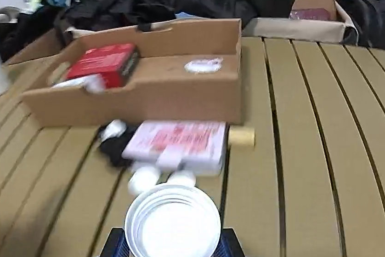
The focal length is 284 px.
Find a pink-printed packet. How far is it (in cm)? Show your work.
Pixel: (180, 143)
Edge pixels: (131, 139), (223, 150)
Apparent size = sqrt((223 - 131)^2 + (150 - 139)^2) = 93 px
Physical size: about 10.7 cm
Depth = focal length * physical size / apparent size = 284 * 10.7 / 93 = 32.7 cm
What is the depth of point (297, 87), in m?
0.383
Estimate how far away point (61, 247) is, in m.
0.265
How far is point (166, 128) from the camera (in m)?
0.336
